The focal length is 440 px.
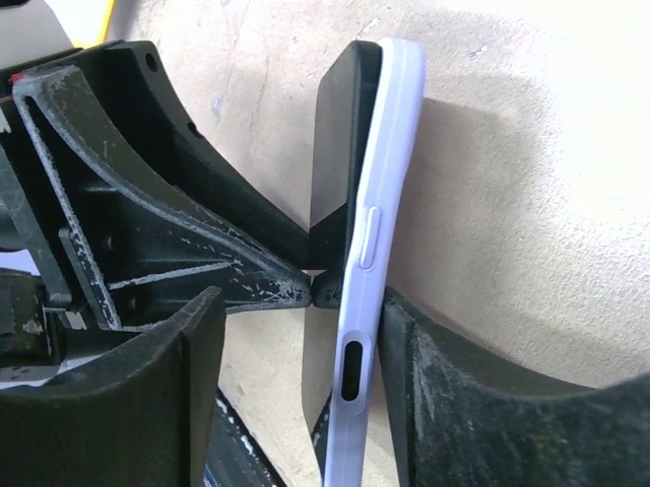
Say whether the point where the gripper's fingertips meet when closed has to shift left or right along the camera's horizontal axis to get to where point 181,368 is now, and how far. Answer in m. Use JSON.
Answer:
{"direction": "left", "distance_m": 0.022}

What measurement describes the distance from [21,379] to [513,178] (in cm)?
38.3

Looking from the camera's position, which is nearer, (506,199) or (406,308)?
(406,308)

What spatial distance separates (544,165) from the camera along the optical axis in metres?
0.14

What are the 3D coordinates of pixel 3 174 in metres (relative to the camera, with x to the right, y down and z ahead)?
(-0.106, -0.023, 0.140)

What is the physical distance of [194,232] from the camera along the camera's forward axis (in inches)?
6.35

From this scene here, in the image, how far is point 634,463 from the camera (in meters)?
0.04

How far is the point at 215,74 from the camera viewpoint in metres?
0.29

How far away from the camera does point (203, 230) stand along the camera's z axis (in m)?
0.16

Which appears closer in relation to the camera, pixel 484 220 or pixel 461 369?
pixel 461 369

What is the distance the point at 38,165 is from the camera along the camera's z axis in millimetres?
146

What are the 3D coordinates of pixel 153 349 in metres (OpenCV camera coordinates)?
(-0.035, 0.022, 0.088)

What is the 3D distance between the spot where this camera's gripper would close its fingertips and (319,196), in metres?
0.04

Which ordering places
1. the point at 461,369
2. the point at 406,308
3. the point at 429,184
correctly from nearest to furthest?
the point at 461,369 < the point at 406,308 < the point at 429,184

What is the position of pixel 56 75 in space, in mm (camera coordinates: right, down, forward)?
(-82, -51, 130)

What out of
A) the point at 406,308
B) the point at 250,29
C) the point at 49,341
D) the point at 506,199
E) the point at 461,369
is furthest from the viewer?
the point at 49,341

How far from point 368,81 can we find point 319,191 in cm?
5.1

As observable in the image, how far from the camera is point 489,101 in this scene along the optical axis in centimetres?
14.9

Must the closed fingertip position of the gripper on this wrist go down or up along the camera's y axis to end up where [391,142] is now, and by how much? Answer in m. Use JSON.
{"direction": "up", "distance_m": 0.045}

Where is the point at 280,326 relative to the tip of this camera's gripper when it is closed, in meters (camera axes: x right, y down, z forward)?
(-0.016, 0.029, 0.096)

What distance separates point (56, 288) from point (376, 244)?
12.5 cm

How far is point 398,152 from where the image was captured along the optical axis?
0.12m

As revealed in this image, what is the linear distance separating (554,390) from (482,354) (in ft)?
0.08

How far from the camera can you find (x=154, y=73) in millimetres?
177

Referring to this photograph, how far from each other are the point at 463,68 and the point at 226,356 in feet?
0.75
